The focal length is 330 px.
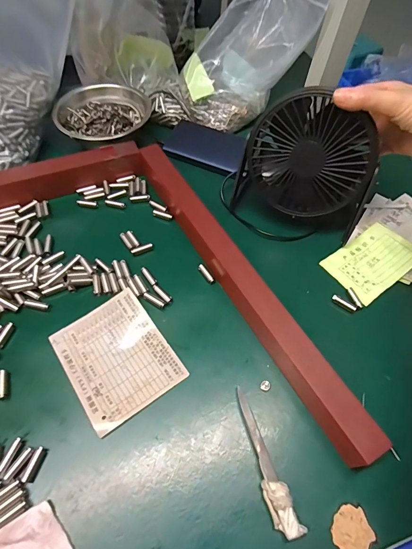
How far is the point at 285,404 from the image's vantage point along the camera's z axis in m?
0.29

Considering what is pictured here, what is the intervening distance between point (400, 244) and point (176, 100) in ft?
1.20

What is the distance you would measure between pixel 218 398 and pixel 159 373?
0.187ft

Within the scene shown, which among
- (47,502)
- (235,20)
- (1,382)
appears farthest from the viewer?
(235,20)

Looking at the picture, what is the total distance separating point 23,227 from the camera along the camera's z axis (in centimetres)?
39.0

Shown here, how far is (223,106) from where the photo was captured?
1.597ft

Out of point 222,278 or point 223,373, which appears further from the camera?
point 222,278

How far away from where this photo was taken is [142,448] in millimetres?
270

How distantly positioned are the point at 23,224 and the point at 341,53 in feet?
1.38

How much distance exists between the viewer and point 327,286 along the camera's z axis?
1.176 feet

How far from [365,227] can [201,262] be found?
0.20m

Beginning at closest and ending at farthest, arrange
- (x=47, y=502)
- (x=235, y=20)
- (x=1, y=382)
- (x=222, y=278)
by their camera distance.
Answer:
(x=47, y=502) < (x=1, y=382) < (x=222, y=278) < (x=235, y=20)

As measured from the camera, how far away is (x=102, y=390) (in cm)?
29.2

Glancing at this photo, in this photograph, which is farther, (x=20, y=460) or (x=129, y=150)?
(x=129, y=150)

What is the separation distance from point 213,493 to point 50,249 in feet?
0.96

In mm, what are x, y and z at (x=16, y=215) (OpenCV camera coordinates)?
(-227, -71, 400)

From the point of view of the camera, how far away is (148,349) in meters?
0.32

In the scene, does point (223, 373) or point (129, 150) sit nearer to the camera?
point (223, 373)

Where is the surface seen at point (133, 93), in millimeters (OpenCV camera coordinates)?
(-100, -249, 459)

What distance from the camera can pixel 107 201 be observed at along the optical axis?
0.42m

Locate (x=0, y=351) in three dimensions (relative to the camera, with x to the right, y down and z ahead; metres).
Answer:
(-0.189, 0.071, 0.308)

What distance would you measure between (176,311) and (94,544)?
7.49 inches

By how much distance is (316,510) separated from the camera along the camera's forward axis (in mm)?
250
